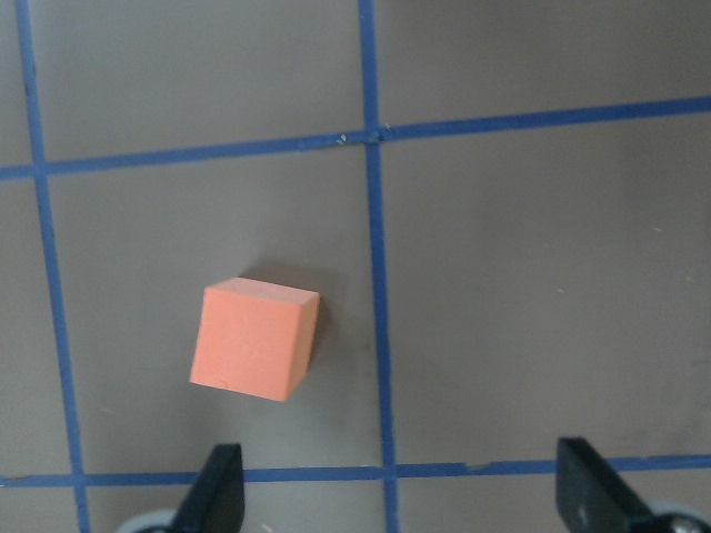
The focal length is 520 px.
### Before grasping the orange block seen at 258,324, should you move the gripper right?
nope

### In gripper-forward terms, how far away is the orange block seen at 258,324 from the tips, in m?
Looks like 0.148 metres.

